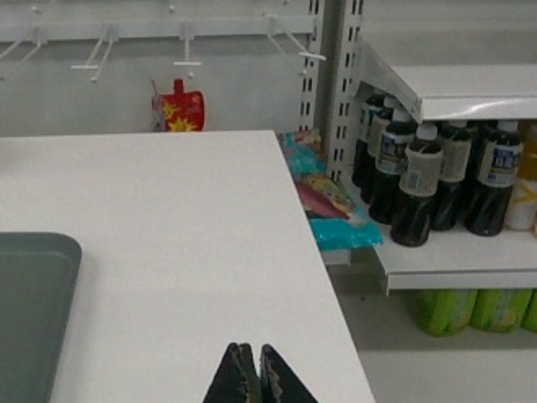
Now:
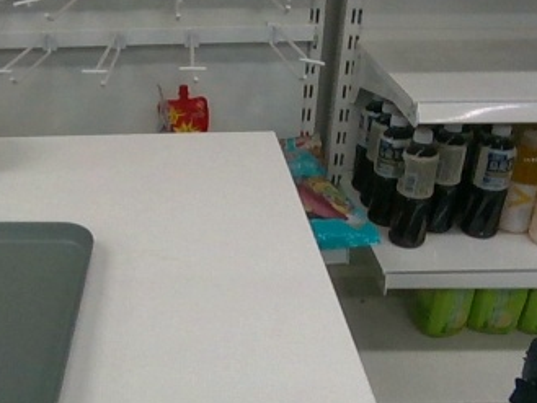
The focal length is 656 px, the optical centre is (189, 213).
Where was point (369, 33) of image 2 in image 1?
[371, 24]
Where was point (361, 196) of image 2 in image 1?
[362, 192]
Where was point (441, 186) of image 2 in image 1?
[445, 183]
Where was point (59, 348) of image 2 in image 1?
[44, 374]
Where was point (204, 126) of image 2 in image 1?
[200, 122]
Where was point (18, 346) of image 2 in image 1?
[0, 373]
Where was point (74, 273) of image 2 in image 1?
[61, 289]
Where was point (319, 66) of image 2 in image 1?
[318, 60]
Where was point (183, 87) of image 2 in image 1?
[178, 81]
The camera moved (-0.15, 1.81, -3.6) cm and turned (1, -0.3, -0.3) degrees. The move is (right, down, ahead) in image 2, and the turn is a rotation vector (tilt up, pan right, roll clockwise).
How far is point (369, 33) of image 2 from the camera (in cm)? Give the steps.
Same point in image 1: (371, 24)
Lens distortion: small
Corrected for the turn = (371, 24) rotated by (-1, 0.3, 0.3) degrees = (375, 37)
Shift in x = 375 − 369 = 6 px, too small to triangulate
Depth by eye ≈ 121.4 cm
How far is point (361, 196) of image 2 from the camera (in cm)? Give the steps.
Same point in image 1: (362, 192)
Lens distortion: small
Corrected for the turn = (362, 192) rotated by (-1, 0.3, 0.3) degrees = (366, 204)
Shift in y = 204 − 196 = 8 px, too small to triangulate
Depth by eye ≈ 126.0 cm
